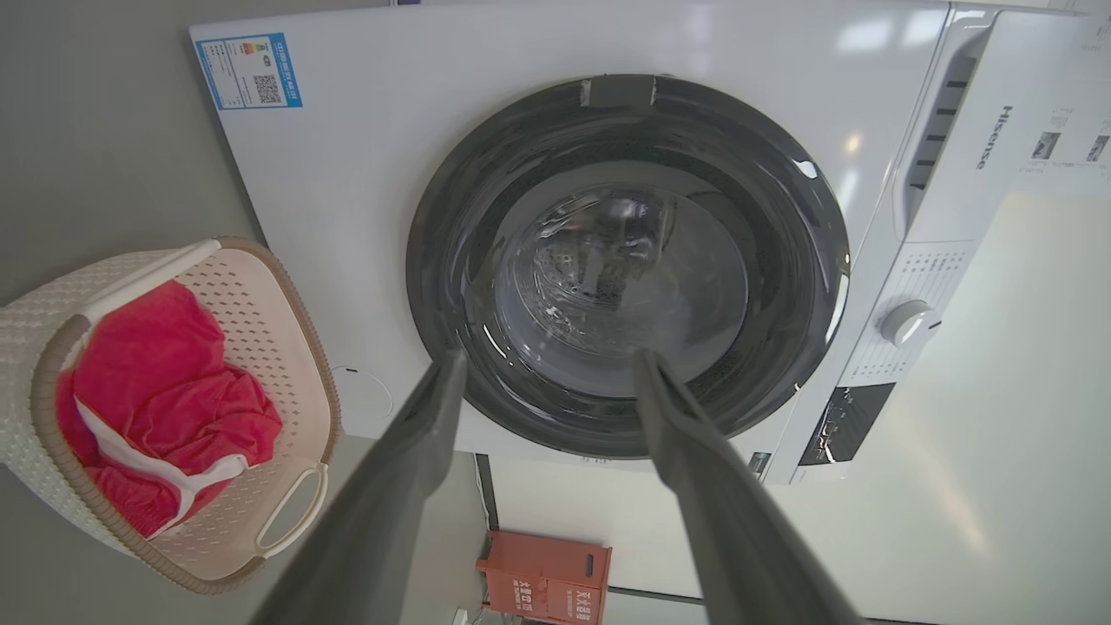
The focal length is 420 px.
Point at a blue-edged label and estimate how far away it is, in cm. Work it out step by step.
Position in the image: (245, 62)
Opposite edges: (245, 37), (252, 107)
Size in the image = √((252 − 245)² + (107 − 37)²) = 70 px
True size ≈ 6.8 cm
Distance = focal length × true size / size in the image = 420 × 6.8 / 70 = 40.8 cm
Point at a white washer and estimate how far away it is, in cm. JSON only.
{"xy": [892, 81], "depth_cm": 35.4}
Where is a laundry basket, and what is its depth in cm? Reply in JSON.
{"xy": [210, 552], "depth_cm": 38.6}
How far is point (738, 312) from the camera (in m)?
0.51
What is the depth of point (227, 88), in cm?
43.5
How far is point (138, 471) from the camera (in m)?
0.34
